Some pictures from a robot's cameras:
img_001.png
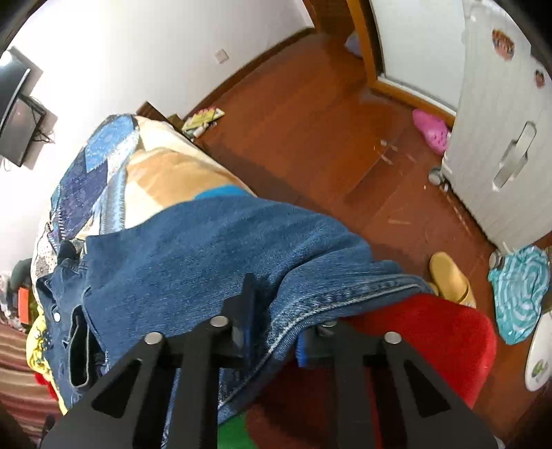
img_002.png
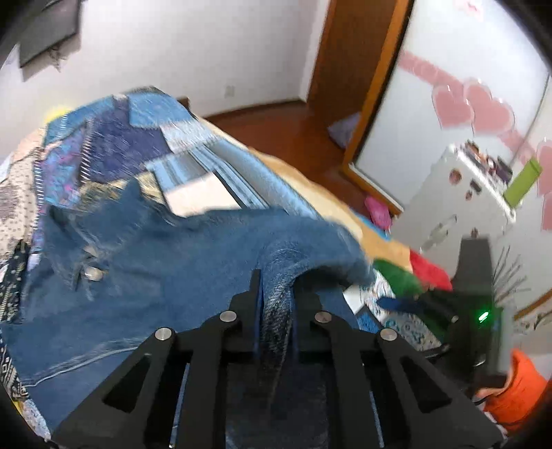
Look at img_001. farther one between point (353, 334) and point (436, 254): Point (436, 254).
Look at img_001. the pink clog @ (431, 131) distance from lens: 21.9 in.
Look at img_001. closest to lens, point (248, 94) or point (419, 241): Point (419, 241).
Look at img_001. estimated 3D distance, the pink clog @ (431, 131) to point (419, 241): 16.6 in.
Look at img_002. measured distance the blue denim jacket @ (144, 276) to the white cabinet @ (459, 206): 34.1 in.
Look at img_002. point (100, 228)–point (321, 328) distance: 11.4 in.
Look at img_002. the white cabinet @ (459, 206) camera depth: 21.1 in.
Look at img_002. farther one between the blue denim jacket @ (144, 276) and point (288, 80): Point (288, 80).
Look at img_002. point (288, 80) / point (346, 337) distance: 87.1 in.
